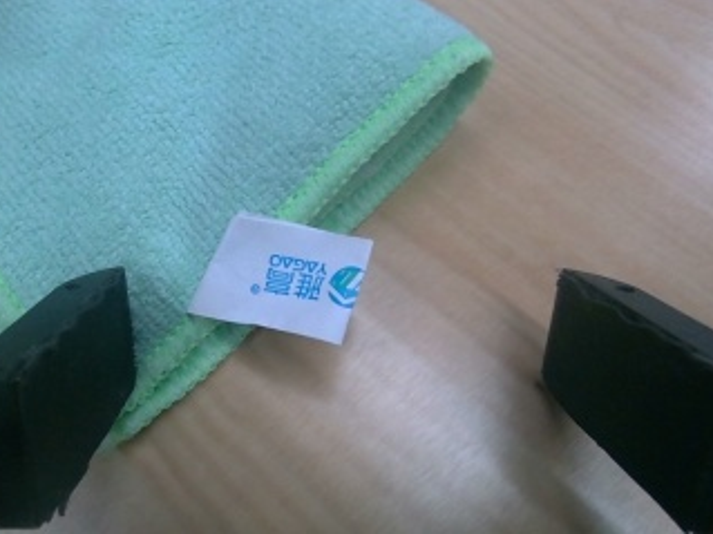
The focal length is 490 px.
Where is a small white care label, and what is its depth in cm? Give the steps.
Location: (284, 271)
Edges: (210, 261), (358, 293)
Size in the image = √((358 - 210)² + (293 - 261)²) = 151 px
Physical size ≈ 2.8 cm
Depth = focal length · physical size / size in the image = 490 · 2.8 / 151 = 9.1 cm
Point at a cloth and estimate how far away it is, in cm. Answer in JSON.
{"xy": [117, 119], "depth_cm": 10.4}
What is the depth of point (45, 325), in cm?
6.8
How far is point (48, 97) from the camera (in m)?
0.109
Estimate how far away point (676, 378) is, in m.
0.061
